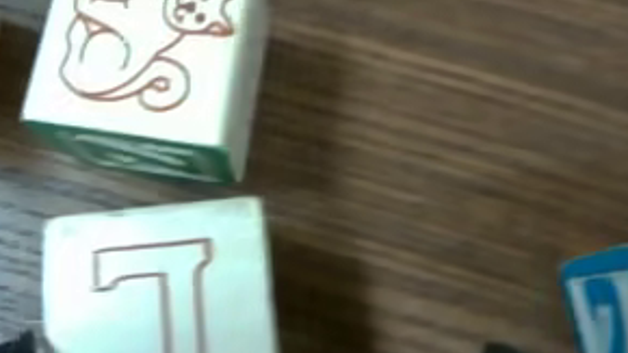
The distance from the camera to the letter block at 159,315 is 0.09 metres.
The camera sees the spot at 61,100 at a depth of 0.10 metres.
The distance from the camera to the spot at 568,230 is 0.13 metres.
